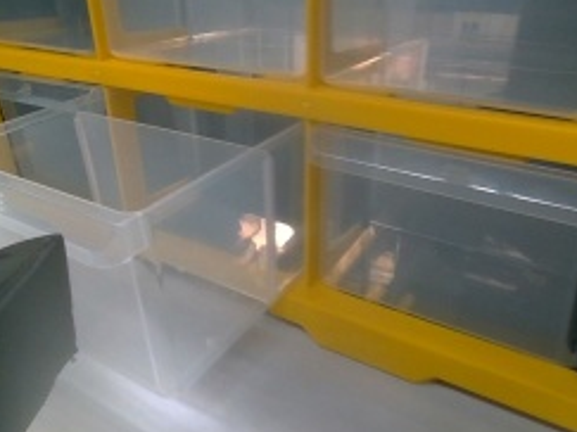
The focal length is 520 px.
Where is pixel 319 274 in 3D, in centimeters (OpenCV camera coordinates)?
(1.4, 2.7, 24.4)

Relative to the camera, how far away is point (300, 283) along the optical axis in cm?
24.6

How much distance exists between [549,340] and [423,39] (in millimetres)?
121

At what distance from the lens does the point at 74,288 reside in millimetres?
184

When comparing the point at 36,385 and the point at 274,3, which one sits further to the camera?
the point at 274,3

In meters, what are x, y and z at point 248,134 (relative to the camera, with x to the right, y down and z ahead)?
(-0.018, -0.036, 0.229)

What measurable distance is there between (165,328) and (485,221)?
0.396ft

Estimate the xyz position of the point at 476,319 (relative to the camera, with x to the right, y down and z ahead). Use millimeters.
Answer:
(75, 42, 210)

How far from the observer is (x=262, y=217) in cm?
20.4

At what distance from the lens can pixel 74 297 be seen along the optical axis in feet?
0.61

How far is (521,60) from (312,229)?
107 millimetres

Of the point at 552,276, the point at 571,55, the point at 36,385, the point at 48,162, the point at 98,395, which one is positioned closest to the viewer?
the point at 36,385

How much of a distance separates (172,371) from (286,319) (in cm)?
8.7

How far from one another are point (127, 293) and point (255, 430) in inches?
3.22

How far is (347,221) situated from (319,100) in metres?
0.06

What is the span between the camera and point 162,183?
239mm

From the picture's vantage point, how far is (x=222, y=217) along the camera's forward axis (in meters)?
0.18

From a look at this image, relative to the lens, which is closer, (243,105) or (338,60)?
(338,60)

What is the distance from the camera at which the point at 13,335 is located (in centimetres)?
7.0

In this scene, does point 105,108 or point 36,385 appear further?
point 105,108

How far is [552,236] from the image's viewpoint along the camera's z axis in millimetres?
179

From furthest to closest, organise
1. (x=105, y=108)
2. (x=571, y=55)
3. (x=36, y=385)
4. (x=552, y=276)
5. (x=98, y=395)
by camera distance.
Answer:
(x=105, y=108)
(x=98, y=395)
(x=552, y=276)
(x=571, y=55)
(x=36, y=385)

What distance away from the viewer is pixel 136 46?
24.6 centimetres
